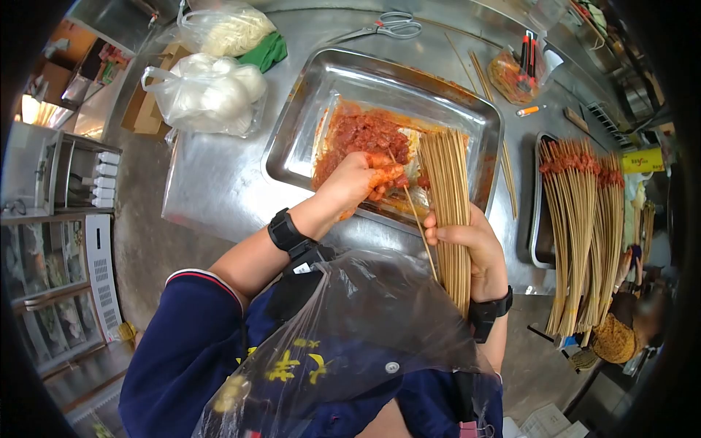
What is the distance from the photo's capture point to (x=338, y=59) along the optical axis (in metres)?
0.359

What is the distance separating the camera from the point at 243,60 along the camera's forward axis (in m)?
0.375

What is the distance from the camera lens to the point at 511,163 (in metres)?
0.361

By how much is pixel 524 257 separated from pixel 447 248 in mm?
282

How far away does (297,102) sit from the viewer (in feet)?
1.182

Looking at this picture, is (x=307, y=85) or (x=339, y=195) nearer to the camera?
(x=339, y=195)

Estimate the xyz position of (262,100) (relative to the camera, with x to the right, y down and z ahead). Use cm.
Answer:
(-15.2, -22.0, 36.6)

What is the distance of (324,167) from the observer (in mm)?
367

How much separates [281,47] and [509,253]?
25.61 inches

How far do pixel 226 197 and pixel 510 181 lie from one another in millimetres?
572

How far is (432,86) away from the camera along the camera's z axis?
349 mm

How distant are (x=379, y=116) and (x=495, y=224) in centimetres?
31.0

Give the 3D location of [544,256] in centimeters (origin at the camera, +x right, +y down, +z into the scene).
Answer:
(40.2, 8.0, 30.9)

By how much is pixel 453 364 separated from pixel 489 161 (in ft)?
1.114

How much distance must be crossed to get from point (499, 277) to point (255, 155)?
45.4cm

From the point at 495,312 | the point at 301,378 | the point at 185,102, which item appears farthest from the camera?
the point at 185,102

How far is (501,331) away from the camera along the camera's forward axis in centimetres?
24.0

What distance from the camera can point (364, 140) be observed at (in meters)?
0.347

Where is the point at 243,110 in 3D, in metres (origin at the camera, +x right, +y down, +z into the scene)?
(-0.169, -0.180, 0.326)

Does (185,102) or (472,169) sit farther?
(472,169)

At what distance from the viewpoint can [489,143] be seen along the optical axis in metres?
0.342

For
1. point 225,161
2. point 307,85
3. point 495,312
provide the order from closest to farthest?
point 495,312 < point 307,85 < point 225,161

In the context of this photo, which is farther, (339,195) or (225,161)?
(225,161)
